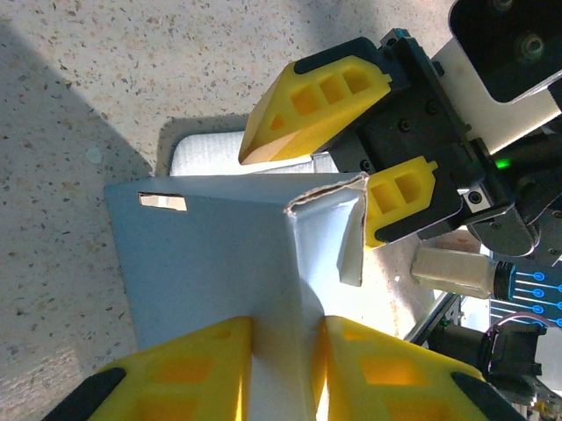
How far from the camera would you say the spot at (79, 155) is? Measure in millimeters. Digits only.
157
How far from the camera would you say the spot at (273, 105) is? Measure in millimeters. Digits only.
125
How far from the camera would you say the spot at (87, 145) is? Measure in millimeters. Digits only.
160
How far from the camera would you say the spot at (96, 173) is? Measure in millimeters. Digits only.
163
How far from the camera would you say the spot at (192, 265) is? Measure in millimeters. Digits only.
108
